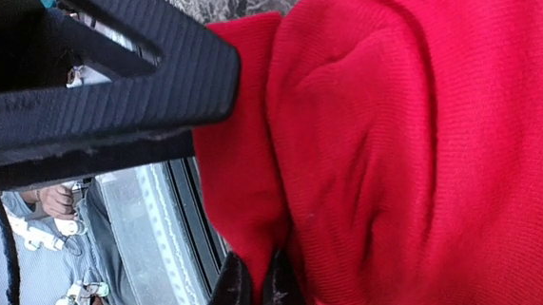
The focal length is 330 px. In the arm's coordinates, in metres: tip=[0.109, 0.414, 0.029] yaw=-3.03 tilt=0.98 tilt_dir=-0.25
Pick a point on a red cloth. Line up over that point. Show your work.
Red cloth: pixel (391, 147)
Where the gripper would land: (306, 247)
Gap right in the picture ≈ 0.024 m
Gap up in the picture ≈ 0.036 m
Picture right, in the arm's axes = (cos(yaw), sin(yaw)) = (cos(-3.03), sin(-3.03)) = (-0.994, -0.111)
Picture up, in the arm's axes = (-sin(yaw), cos(yaw)) = (0.111, -0.994)
Move = gap right · picture right + gap up · picture up = 0.024 · (-0.994, -0.111) + 0.036 · (0.111, -0.994) = (-0.020, -0.038) m
New position = tip + move = (0.109, 0.414) + (-0.020, -0.038) = (0.089, 0.376) m
Length of the move = √((-0.020)² + (-0.038)²) = 0.043 m
Lined up already (within 0.02 m)? 0.043 ≥ 0.02, so no
